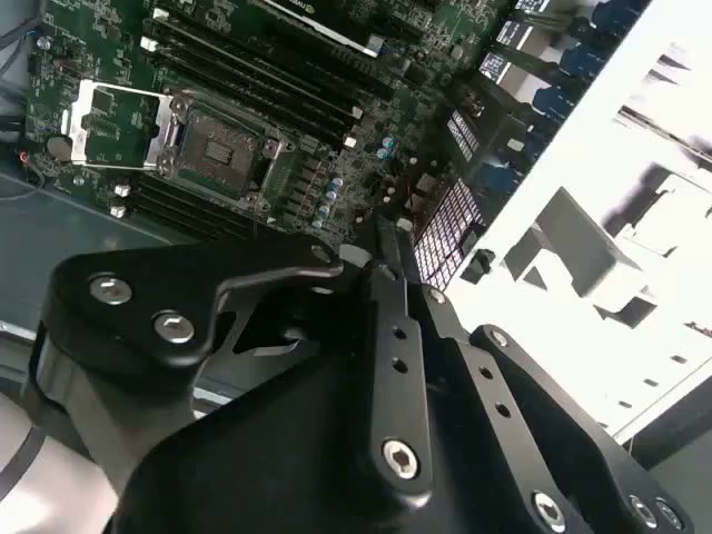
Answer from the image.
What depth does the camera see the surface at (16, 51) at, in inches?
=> around 12.6 inches
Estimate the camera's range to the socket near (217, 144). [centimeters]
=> around 33.6 centimeters
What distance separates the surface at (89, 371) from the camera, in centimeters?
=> around 6.7 centimeters
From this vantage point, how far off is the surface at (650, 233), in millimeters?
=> around 363 millimeters
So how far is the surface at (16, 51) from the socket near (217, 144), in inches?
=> around 6.2 inches
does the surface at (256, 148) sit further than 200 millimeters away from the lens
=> yes
